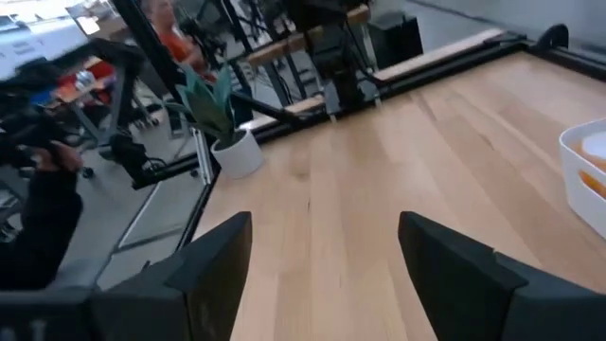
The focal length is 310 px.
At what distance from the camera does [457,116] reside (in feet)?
1.775

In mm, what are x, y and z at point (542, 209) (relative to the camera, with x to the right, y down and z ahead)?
(268, 46, 334)

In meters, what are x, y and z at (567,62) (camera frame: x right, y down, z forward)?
(0.464, -0.184, 0.523)

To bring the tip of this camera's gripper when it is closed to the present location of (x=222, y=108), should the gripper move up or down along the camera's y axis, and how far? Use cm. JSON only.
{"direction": "up", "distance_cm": 13.9}

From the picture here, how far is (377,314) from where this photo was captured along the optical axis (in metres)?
0.314

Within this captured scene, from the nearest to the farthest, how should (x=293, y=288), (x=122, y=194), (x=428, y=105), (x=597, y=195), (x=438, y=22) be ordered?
1. (x=597, y=195)
2. (x=293, y=288)
3. (x=428, y=105)
4. (x=122, y=194)
5. (x=438, y=22)

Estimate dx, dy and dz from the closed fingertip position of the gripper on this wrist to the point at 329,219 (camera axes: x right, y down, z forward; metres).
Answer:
(0.030, 0.058, 0.349)

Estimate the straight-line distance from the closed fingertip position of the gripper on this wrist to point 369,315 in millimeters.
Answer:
254

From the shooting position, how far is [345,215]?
0.452 m

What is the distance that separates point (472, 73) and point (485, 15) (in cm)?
320.1

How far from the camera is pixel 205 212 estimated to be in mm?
614

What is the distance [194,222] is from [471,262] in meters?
0.596

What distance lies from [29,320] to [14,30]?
5.394 meters

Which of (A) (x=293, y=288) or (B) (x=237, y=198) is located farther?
(B) (x=237, y=198)

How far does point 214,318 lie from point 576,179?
1.193 ft

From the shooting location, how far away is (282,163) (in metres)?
0.656

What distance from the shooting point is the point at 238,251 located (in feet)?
0.276

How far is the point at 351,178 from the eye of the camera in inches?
20.38

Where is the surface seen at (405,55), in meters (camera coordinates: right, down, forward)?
(0.774, -0.844, 2.260)

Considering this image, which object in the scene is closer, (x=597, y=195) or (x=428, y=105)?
(x=597, y=195)

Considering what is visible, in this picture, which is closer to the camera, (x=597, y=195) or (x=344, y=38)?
(x=597, y=195)

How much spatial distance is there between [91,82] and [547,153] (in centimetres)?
481.1

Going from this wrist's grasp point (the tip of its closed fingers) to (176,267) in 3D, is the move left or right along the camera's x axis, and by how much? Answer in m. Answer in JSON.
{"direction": "left", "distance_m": 0.037}

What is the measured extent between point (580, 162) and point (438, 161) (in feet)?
0.652

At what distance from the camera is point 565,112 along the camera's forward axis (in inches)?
17.51

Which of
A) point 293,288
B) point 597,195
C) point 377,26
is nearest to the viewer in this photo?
point 597,195

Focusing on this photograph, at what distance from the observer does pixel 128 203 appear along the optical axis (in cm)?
275.8
